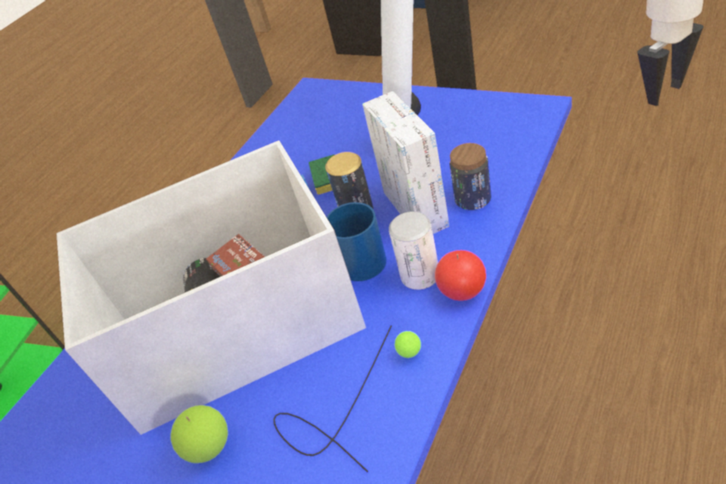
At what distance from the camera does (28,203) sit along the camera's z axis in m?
3.193

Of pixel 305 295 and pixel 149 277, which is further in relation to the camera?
pixel 149 277

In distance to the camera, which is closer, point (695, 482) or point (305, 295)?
point (305, 295)

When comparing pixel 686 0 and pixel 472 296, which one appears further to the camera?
pixel 472 296

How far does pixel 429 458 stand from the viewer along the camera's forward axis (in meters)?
1.820

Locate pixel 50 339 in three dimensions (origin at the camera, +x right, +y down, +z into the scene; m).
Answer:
(-1.204, 0.377, 2.478)

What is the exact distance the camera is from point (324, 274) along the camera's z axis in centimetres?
92.7

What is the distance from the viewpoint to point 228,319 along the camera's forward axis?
35.66 inches

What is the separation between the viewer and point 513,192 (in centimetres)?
118.7

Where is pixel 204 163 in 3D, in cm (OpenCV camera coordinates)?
(-76.8, -38.0, 312.1)

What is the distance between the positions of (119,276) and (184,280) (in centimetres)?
11.5

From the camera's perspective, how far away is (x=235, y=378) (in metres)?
0.985

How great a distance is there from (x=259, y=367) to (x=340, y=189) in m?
0.355

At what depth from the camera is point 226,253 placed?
3.454 ft

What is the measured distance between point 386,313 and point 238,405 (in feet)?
0.890

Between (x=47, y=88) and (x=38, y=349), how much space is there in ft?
7.605

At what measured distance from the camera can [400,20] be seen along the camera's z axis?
3.568 ft
